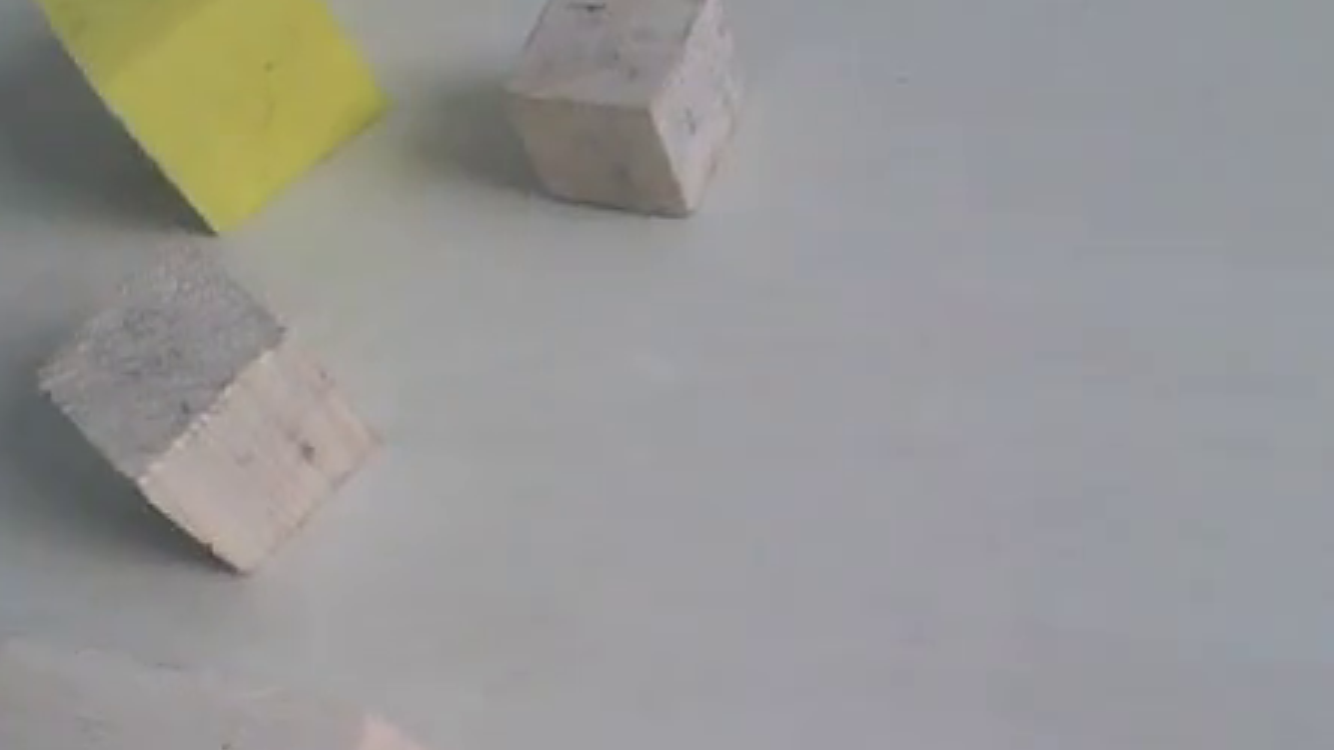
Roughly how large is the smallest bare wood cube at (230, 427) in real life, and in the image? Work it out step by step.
True span: about 6.7 cm
Edge pixels: (111, 307), (312, 509)
Span in pixels = sqrt((312 - 111)^2 + (509 - 307)^2) = 285 px
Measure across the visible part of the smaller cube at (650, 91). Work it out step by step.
True span: about 5.6 cm
Edge pixels: (519, 69), (738, 107)
Span in pixels = sqrt((738 - 519)^2 + (107 - 69)^2) = 222 px
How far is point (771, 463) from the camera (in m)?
0.32
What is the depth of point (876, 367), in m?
0.33
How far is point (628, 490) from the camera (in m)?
0.33
